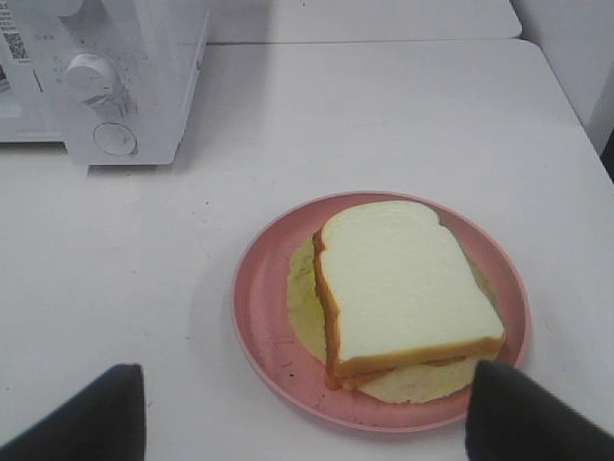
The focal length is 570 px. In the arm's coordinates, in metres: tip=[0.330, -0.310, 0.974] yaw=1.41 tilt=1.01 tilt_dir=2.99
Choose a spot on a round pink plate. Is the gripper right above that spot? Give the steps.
Round pink plate: at (267, 310)
Spot straight below the gripper: below the image
Gap right in the image ≈ -0.025 m
Gap up in the image ≈ 0.172 m
Image right, in the arm's axes = (cos(yaw), sin(yaw)) = (cos(1.41), sin(1.41)) = (0.160, 0.987)
Image up, in the arm's axes = (-sin(yaw), cos(yaw)) = (-0.987, 0.160)
Move = gap right × image right + gap up × image up = -0.025 × (0.160, 0.987) + 0.172 × (-0.987, 0.160) = (-0.174, 0.003) m
Goal = tip + move = (0.330, -0.310) + (-0.174, 0.003) = (0.156, -0.307) m
Distance to move = √((-0.174)² + 0.003²) = 0.174 m
Lined up (within 0.02 m)? 0.174 ≥ 0.02, so no
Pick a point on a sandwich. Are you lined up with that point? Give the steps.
Sandwich: at (406, 288)
Spot straight below the gripper: below the image
Gap right in the image ≈ 0.068 m
Gap up in the image ≈ 0.160 m
Image right, in the arm's axes = (cos(yaw), sin(yaw)) = (cos(1.41), sin(1.41)) = (0.160, 0.987)
Image up, in the arm's axes = (-sin(yaw), cos(yaw)) = (-0.987, 0.160)
Move = gap right × image right + gap up × image up = 0.068 × (0.160, 0.987) + 0.160 × (-0.987, 0.160) = (-0.147, 0.093) m
Goal = tip + move = (0.330, -0.310) + (-0.147, 0.093) = (0.183, -0.217) m
Distance to move = √((-0.147)² + 0.093²) = 0.174 m
Lined up (within 0.02 m)? 0.174 ≥ 0.02, so no
